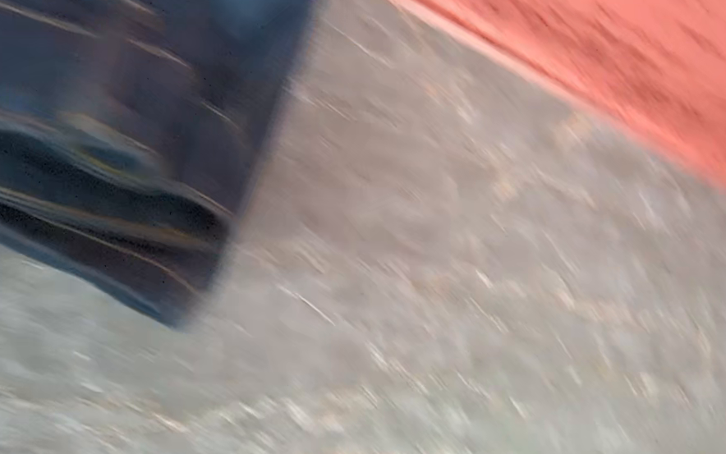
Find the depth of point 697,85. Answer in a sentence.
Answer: Its depth is about 395 mm.
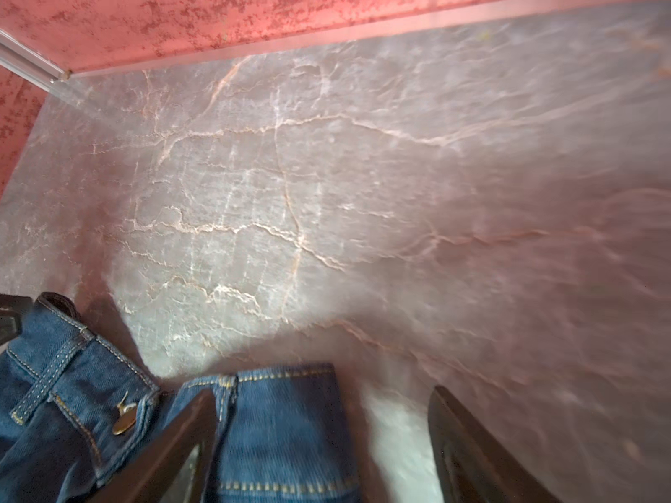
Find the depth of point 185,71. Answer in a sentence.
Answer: Its depth is about 251 mm.
